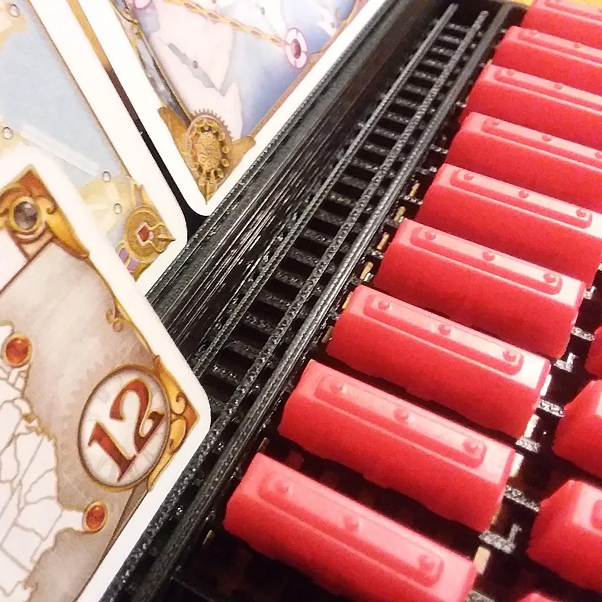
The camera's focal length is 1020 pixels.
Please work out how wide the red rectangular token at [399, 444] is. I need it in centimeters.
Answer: 0.8 cm.
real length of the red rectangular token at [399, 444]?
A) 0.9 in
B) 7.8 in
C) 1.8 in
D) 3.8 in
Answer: A
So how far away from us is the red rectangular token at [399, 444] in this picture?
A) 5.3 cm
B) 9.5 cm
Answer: B
